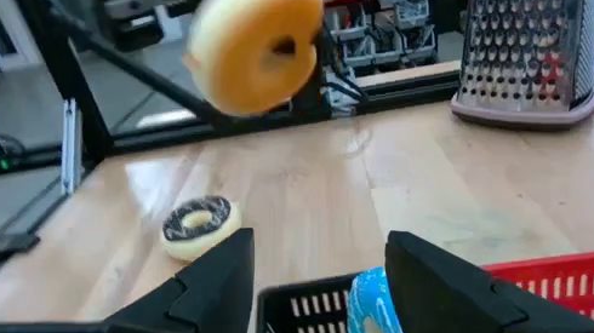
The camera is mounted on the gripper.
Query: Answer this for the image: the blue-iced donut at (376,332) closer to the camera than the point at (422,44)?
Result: Yes.
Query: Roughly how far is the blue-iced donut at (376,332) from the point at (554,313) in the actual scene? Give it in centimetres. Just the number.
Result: 15.8
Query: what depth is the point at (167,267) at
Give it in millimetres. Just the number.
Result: 375
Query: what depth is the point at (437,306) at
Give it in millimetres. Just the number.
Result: 78
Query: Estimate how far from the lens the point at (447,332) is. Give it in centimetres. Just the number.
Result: 7.4
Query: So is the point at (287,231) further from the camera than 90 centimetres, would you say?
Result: No.
